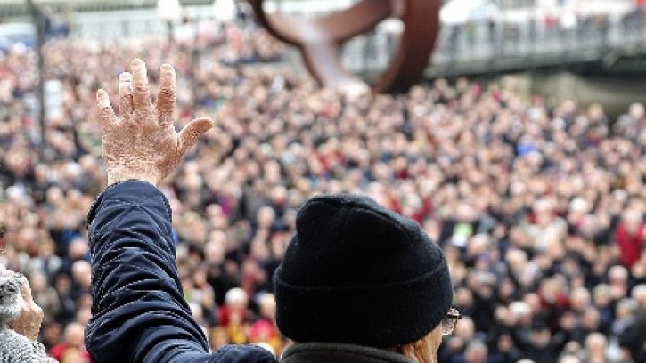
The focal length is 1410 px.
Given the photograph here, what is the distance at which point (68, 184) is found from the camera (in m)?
13.4

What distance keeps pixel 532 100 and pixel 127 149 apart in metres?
39.9

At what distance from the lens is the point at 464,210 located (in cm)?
1225

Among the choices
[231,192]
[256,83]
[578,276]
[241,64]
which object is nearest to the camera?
[578,276]

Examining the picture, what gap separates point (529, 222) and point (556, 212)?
1.57 feet

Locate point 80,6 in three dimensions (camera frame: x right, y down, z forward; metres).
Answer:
(-10.34, -7.49, 61.61)

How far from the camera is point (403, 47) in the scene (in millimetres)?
19458

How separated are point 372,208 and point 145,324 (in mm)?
404

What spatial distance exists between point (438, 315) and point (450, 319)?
0.06 m

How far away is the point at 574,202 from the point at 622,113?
33.6 meters

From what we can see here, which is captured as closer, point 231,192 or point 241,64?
point 231,192

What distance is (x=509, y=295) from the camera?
9.74 m

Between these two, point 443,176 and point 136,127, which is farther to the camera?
point 443,176

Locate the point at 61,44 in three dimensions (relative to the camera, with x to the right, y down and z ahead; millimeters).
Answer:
(-5099, -2693, 28204)

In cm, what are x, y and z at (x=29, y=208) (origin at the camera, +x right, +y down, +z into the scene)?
(-236, 22, 1161)

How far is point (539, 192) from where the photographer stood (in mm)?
14009

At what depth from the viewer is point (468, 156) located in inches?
614

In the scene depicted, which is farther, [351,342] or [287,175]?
[287,175]

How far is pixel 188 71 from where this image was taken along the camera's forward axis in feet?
75.9

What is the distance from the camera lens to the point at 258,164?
14418 millimetres

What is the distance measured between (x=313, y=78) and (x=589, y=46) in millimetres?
16300

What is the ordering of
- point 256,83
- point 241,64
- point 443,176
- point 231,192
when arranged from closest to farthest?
point 231,192 → point 443,176 → point 256,83 → point 241,64

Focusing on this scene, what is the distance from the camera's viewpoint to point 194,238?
1074 cm
